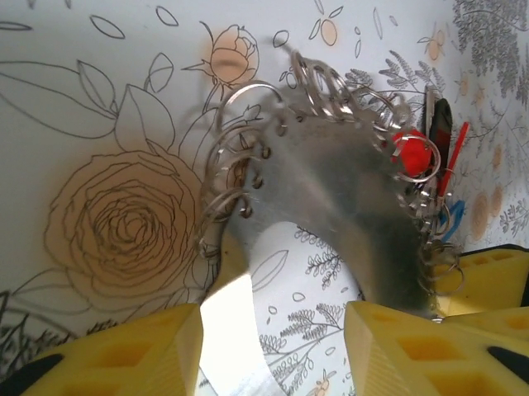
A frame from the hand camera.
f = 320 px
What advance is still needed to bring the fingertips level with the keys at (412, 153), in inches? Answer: 3.3 in ahead.
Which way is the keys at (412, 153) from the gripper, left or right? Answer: Should be right.
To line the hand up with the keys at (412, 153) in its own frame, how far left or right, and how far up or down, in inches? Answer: The gripper should go 2.7 in to the right and 0.9 in up.
